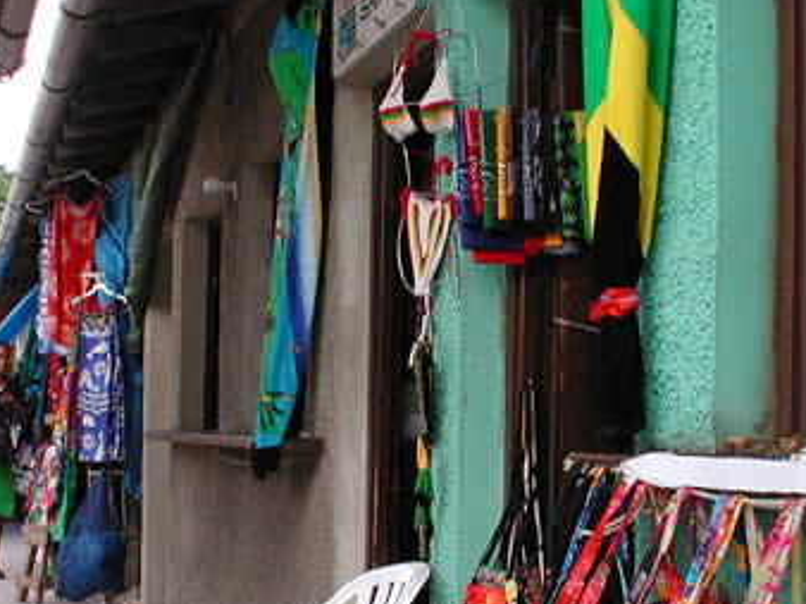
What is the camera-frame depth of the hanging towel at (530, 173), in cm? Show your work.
Edge pixels: (530, 109), (531, 222)
Real size parallel to the image plane ≈ 25.2 cm
Apparent size = √((531 - 530)² + (222 - 109)²) = 113 px
Focal length ≈ 1360 px
Distance = focal length · real size / apparent size = 1360 · 25.2 / 113 = 303.3 cm
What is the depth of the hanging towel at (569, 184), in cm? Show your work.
Edge pixels: (568, 111), (572, 241)
Real size parallel to the image plane ≈ 29.0 cm
Apparent size = √((572 - 568)² + (241 - 111)²) = 130 px
Distance = focal length · real size / apparent size = 1360 · 29.0 / 130 = 303.4 cm
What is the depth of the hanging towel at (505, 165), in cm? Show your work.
Edge pixels: (503, 108), (505, 221)
Real size parallel to the image plane ≈ 25.3 cm
Apparent size = √((505 - 503)² + (221 - 108)²) = 113 px
Distance = focal length · real size / apparent size = 1360 · 25.3 / 113 = 304.5 cm
